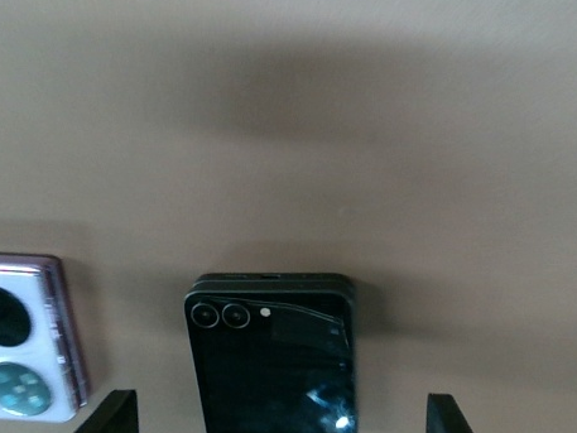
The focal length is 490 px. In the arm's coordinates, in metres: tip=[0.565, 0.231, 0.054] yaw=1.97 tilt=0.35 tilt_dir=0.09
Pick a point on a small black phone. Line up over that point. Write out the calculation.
Small black phone: pixel (273, 342)
Where the gripper would land: (300, 326)
Offset right in the image ≈ -0.012 m
Offset up in the image ≈ -0.009 m
Image right, in the arm's axes = (cos(yaw), sin(yaw)) = (cos(1.97), sin(1.97)) = (-0.389, 0.921)
Image up, in the arm's axes = (-sin(yaw), cos(yaw)) = (-0.921, -0.389)
Move = offset right × image right + offset up × image up = -0.012 × (-0.389, 0.921) + (-0.009) × (-0.921, -0.389) = (0.013, -0.008) m
New position = tip + move = (0.565, 0.231) + (0.013, -0.008) = (0.578, 0.223) m
Length of the move = √(0.013² + (-0.008)²) = 0.015 m
Lined up already (within 0.02 m)? 0.015 < 0.02, so yes
